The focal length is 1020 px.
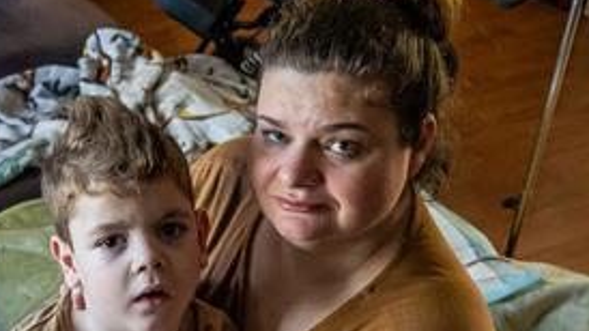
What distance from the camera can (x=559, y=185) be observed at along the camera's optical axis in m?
3.09

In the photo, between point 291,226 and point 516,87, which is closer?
point 291,226

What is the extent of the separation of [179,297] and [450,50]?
0.40 m

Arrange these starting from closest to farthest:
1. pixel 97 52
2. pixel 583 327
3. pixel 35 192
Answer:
1. pixel 583 327
2. pixel 35 192
3. pixel 97 52

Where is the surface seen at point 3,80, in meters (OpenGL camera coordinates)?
(-0.69, 0.20, -2.41)

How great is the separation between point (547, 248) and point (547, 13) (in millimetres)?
1573

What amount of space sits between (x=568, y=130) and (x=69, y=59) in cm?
166

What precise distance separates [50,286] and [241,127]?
0.59 metres

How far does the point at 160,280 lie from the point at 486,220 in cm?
202

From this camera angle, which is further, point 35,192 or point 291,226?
point 35,192

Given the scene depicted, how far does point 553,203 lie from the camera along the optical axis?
3.01 meters

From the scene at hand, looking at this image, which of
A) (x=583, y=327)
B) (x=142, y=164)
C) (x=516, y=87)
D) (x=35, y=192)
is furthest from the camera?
(x=516, y=87)

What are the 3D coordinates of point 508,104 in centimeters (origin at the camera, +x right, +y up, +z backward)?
(70, 20, -348)

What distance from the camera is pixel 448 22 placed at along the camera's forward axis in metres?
1.15

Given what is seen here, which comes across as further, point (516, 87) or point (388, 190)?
point (516, 87)

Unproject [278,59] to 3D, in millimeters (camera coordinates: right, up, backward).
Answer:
(-17, 107, -1051)

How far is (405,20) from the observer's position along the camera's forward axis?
3.52ft

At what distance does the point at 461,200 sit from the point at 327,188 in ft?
6.55

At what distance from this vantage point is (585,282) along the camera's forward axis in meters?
1.78

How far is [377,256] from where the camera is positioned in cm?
106

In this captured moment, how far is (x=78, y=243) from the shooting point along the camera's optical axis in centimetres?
100

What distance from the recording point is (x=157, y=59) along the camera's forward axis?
2.45 m

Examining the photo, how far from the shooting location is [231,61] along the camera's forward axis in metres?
2.74
